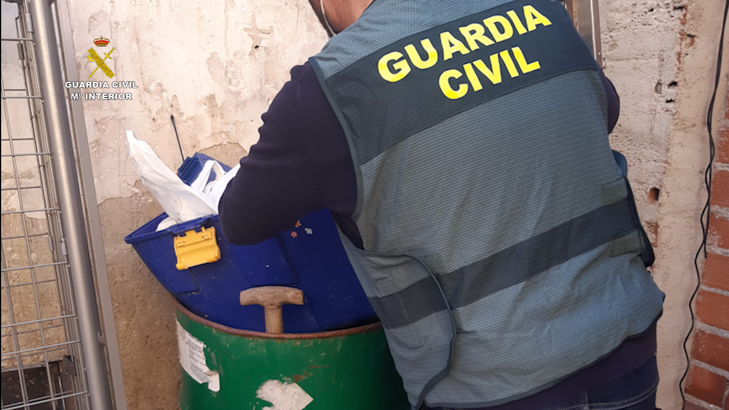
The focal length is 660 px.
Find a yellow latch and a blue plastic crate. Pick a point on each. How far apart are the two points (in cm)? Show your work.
Yellow latch: pixel (196, 248), depth ≈ 153.2 cm
Blue plastic crate: pixel (262, 268), depth ≈ 153.7 cm
Gap in the image plane ≈ 15.9 cm
Depth gap = 153.7 - 153.2 = 0.5 cm
Straight-line distance = √(gap in the image plane² + depth gap²) = √(15.9² + 0.5²) = 15.9 cm
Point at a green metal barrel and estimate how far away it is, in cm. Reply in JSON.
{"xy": [286, 369], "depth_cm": 153.0}
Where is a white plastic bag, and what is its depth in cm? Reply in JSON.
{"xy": [169, 185], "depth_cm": 156.9}
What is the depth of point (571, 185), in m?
1.204
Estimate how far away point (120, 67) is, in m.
1.926
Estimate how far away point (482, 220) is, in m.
1.165
